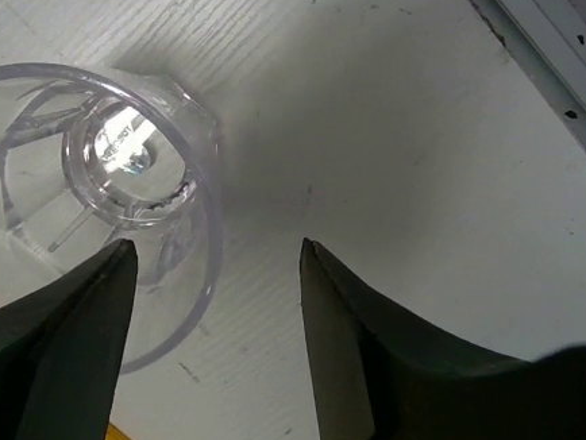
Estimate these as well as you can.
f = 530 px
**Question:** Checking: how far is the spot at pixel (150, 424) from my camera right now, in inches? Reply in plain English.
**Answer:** From where the picture was taken, the spot at pixel (150, 424) is about 9.9 inches away.

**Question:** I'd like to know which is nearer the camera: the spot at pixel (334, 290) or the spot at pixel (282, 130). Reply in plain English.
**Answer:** Between the spot at pixel (334, 290) and the spot at pixel (282, 130), the lens is nearest to the spot at pixel (334, 290).

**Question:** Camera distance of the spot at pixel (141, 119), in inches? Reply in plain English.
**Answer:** The distance from the camera to the spot at pixel (141, 119) is 7.9 inches.

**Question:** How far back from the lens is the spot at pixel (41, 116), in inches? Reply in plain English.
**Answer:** In this image, the depth of the spot at pixel (41, 116) is roughly 7.8 inches.

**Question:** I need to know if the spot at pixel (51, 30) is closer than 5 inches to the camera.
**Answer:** No

